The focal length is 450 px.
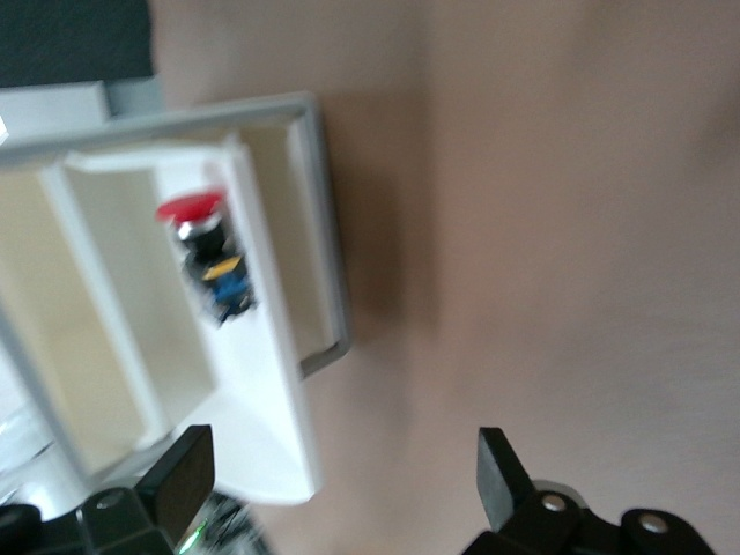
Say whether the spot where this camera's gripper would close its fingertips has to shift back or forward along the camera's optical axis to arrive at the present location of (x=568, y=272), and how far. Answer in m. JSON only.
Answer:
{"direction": "forward", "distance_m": 0.115}

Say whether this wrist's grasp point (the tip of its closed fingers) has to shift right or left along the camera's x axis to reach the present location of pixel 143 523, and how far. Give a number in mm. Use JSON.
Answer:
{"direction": "left", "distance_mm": 38}

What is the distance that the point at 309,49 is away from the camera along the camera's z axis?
1.318ft

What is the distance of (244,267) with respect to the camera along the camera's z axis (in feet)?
0.980

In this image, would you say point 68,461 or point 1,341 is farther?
point 68,461

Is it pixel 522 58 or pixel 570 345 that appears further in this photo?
pixel 570 345

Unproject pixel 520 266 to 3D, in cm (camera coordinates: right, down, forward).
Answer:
(10.0, -1.1, 30.6)

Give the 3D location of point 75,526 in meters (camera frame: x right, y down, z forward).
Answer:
(-0.067, 0.055, 0.100)

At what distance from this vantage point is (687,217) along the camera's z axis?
8.64 inches

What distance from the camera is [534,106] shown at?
26.0cm

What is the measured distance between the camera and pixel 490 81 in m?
0.276

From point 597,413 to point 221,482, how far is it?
324mm

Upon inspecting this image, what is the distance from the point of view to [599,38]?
0.222m

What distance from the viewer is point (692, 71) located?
199 millimetres

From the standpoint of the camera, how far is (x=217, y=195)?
0.279 meters

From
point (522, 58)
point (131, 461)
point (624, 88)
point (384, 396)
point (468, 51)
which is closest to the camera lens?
point (624, 88)

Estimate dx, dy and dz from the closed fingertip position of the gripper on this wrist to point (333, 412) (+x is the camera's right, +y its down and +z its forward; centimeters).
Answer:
(-4.6, 12.1, 46.8)

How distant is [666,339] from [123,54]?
0.795 metres

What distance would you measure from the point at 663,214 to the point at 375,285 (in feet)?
0.873

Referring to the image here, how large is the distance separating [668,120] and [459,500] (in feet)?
1.296

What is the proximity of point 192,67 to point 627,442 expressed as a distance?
650 mm

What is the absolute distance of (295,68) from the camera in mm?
427

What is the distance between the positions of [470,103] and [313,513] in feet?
2.758

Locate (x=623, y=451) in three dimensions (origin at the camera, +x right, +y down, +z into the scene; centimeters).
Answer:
(16.4, 11.1, 29.2)

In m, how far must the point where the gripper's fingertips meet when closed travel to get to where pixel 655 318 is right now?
0.191

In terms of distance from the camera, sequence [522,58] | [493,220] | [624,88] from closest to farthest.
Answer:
[624,88] < [522,58] < [493,220]
